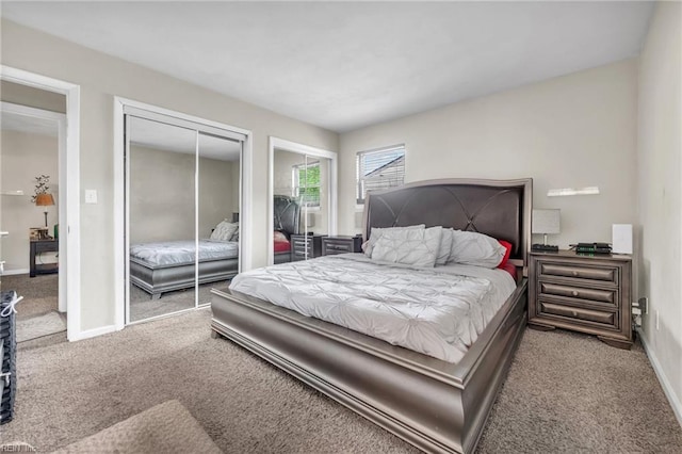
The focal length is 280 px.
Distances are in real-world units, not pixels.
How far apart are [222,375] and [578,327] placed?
303cm

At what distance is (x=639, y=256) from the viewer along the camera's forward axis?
2625 mm

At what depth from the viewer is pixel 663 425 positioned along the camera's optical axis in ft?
4.88

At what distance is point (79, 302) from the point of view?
8.53 ft

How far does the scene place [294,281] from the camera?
7.36 ft

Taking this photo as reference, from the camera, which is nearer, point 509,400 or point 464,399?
point 464,399

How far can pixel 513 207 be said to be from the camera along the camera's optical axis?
3148mm

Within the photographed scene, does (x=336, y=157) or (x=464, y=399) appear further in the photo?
(x=336, y=157)

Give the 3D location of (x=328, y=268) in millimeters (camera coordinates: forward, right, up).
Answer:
(2785, -120, -403)

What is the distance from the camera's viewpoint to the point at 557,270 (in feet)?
8.74

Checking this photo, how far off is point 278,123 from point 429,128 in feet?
7.31

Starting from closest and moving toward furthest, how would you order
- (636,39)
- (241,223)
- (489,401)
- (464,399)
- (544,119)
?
(464,399) → (489,401) → (636,39) → (544,119) → (241,223)

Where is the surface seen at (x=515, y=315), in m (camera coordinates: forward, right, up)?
(2.36, 1.45, -0.74)

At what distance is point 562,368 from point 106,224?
409cm

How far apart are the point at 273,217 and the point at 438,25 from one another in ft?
9.87

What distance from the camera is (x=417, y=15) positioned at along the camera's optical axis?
217 centimetres

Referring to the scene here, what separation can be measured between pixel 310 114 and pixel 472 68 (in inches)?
90.1

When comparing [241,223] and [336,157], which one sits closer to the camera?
[241,223]

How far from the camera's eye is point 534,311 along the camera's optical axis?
2791 millimetres

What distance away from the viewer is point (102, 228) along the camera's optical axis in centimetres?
274

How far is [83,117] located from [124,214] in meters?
0.94

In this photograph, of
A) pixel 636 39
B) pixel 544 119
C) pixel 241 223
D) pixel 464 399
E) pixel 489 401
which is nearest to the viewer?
pixel 464 399

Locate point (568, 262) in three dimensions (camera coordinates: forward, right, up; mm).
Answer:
(2604, 2091, -328)
